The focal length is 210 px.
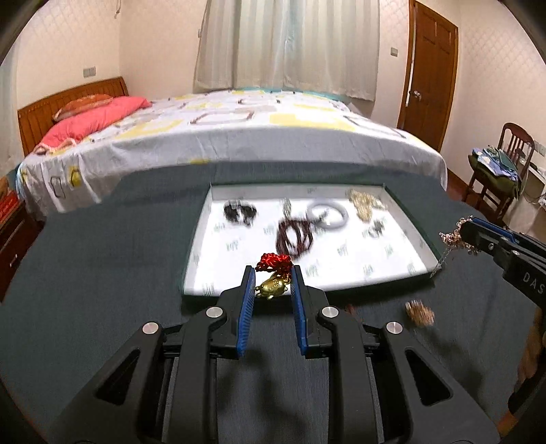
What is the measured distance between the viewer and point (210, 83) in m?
1.515

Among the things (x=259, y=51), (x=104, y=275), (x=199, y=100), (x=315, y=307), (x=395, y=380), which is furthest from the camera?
(x=259, y=51)

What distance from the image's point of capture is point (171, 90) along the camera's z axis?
1554mm

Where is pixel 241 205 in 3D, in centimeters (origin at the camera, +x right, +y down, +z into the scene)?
(-5.0, -2.5, 33.5)

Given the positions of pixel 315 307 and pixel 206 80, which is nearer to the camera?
pixel 315 307

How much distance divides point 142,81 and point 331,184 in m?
2.197

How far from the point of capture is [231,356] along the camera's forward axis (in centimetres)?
6.1

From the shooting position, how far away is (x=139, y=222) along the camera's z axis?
30.8 centimetres

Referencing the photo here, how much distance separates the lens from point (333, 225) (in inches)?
12.18

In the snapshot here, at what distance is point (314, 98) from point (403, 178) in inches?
44.86

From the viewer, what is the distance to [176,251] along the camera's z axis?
265 millimetres

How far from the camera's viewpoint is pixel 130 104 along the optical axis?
1.041 meters

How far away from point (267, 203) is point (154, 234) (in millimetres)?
193

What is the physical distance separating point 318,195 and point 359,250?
0.434ft

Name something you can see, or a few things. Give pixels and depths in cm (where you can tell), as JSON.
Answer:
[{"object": "wooden chair", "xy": [505, 190]}, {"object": "bed", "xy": [238, 126], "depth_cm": 53.4}, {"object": "door", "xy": [431, 71]}, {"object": "dark green cloth-covered table", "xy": [102, 273], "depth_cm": 21.9}, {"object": "dark red bead bracelet", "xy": [294, 236]}, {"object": "white tray", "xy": [201, 273], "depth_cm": 23.9}]

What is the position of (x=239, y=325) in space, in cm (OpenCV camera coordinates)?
(-1.3, 4.0, 7.2)

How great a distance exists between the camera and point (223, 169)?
0.489m

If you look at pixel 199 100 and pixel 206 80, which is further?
pixel 206 80
